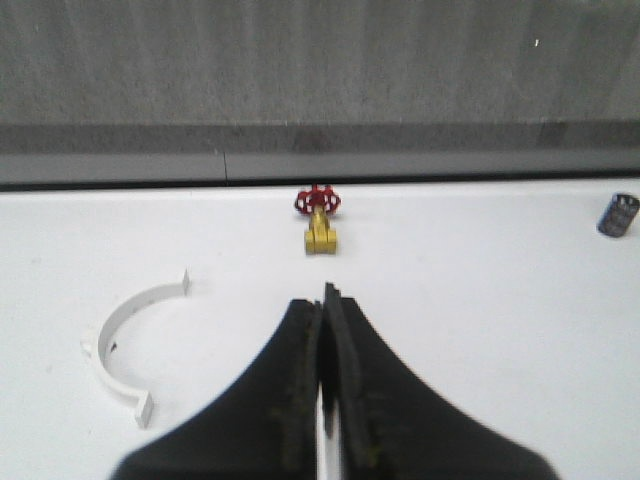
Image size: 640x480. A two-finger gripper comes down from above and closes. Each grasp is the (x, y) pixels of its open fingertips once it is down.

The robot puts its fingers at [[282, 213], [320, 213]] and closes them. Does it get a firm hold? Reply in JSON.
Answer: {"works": false, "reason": "finger_hits_object"}

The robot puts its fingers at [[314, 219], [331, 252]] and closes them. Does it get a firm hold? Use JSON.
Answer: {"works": false, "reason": "finger_hits_object"}

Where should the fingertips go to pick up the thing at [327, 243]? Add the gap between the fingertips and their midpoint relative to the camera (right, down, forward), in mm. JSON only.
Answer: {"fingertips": [[299, 224], [338, 224]], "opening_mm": 42, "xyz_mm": [-2, 7, 530]}

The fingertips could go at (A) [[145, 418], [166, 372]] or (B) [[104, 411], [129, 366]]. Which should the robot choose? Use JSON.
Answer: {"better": "B", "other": "finger_hits_object"}

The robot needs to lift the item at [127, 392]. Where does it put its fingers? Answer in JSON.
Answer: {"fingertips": [[92, 311], [152, 316]]}

